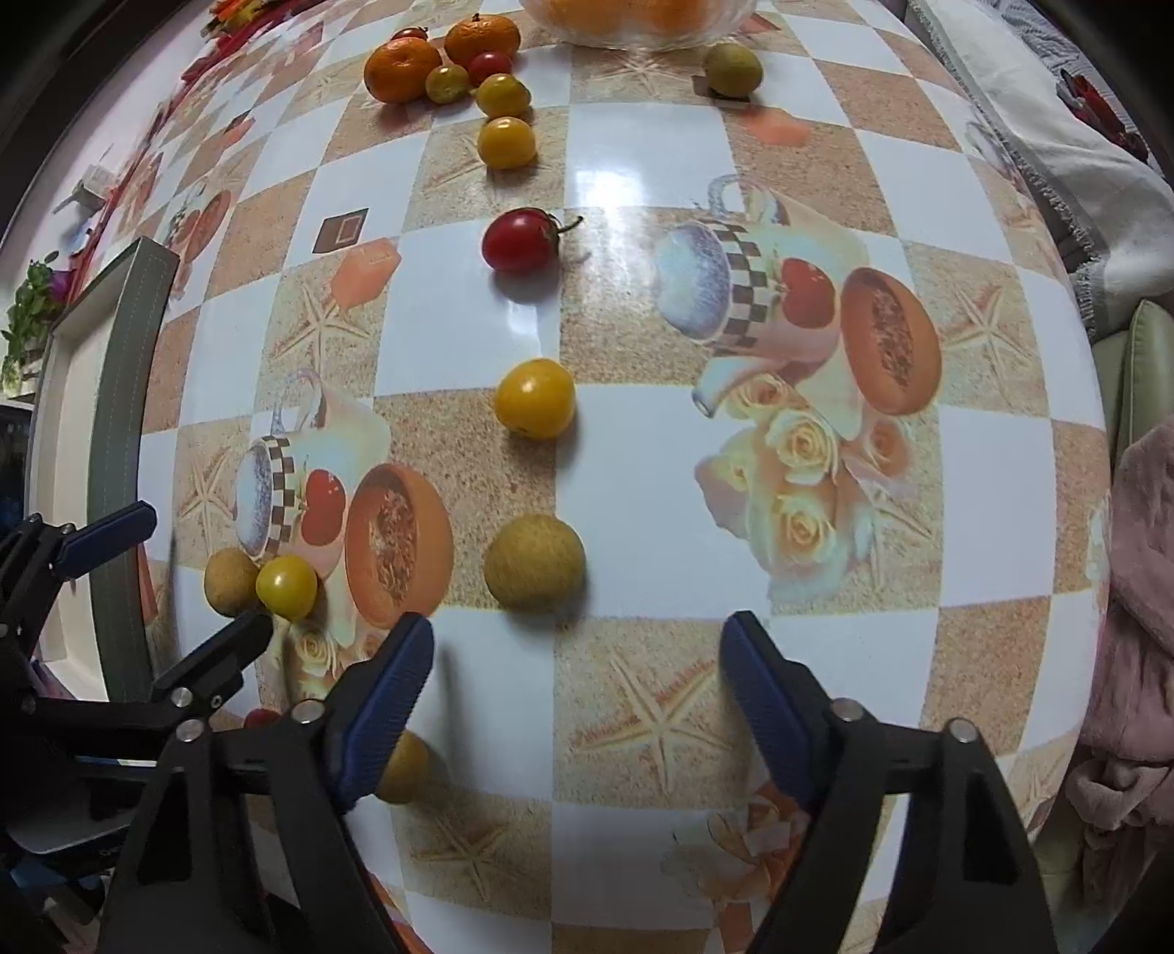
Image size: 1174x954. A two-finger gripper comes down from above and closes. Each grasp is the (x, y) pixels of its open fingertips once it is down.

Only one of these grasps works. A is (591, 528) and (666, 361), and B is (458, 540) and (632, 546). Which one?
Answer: B

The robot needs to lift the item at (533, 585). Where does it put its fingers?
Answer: [[508, 480], [575, 641]]

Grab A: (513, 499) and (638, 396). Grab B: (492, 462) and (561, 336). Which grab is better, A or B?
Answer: B

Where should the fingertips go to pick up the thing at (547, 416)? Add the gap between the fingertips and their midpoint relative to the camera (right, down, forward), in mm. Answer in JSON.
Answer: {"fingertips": [[481, 457], [603, 357]], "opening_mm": 44, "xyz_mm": [-10, -26, 123]}

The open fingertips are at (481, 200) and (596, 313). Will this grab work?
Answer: Yes

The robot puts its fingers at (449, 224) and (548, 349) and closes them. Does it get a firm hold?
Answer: No

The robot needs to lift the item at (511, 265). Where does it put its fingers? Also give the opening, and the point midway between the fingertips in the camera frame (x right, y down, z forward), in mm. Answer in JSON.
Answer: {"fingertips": [[525, 193], [526, 329]], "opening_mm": 55, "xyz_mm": [-16, -77, 126]}

